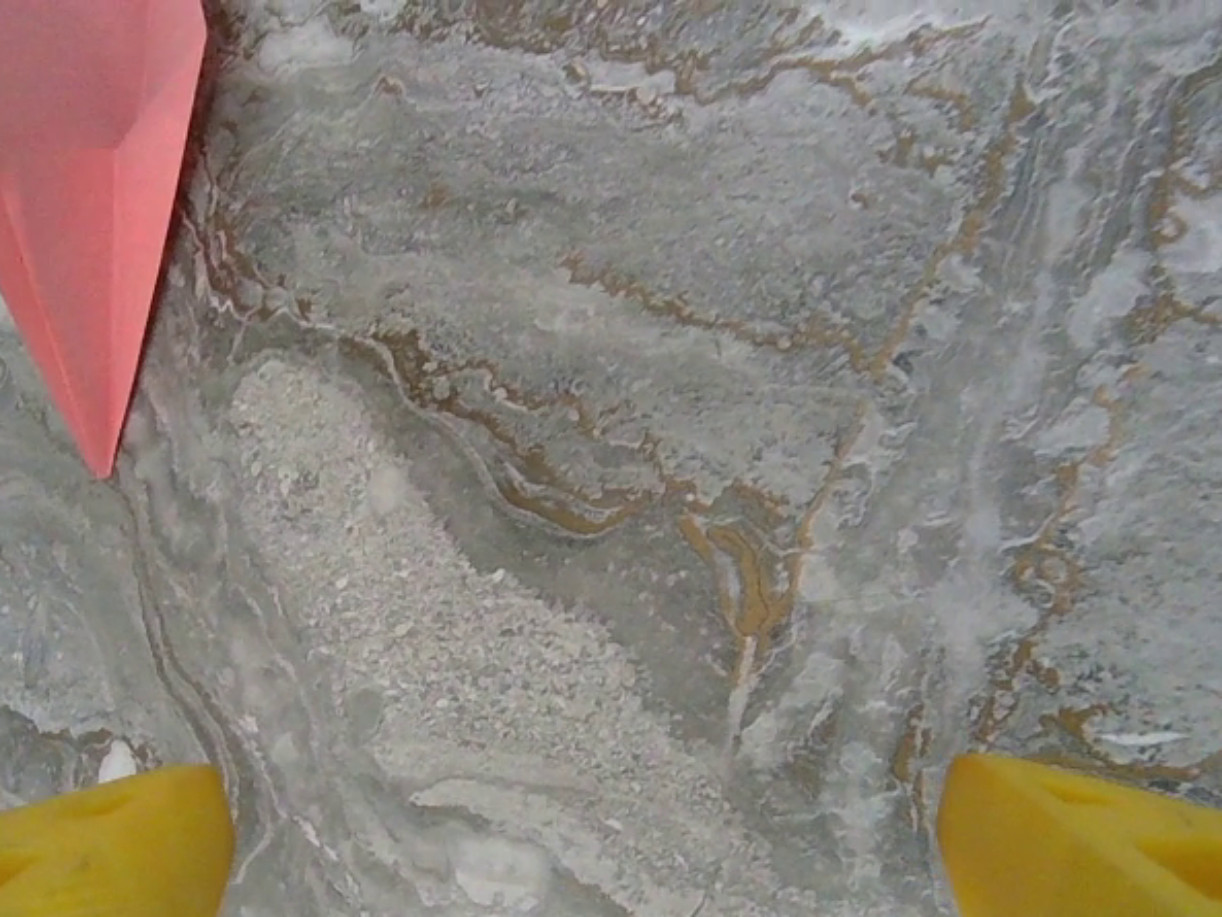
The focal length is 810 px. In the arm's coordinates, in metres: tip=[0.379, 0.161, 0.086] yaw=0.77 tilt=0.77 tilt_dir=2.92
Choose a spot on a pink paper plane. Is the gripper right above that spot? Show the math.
Pink paper plane: at (60, 112)
Spot straight below the gripper: (754, 734)
Error right in the image ≈ -0.201 m
Error up in the image ≈ 0.185 m
Image right, in the arm's axes = (cos(yaw), sin(yaw)) = (cos(0.77), sin(0.77)) = (0.718, 0.696)
Image up, in the arm's axes = (-sin(yaw), cos(yaw)) = (-0.696, 0.718)
Move = error right × image right + error up × image up = -0.201 × (0.718, 0.696) + 0.185 × (-0.696, 0.718) = (-0.273, -0.007) m
Goal = tip + move = (0.379, 0.161) + (-0.273, -0.007) = (0.106, 0.154) m
Distance to move = √((-0.273)² + (-0.007)²) = 0.273 m
Lined up (within 0.02 m)? 0.273 ≥ 0.02, so no
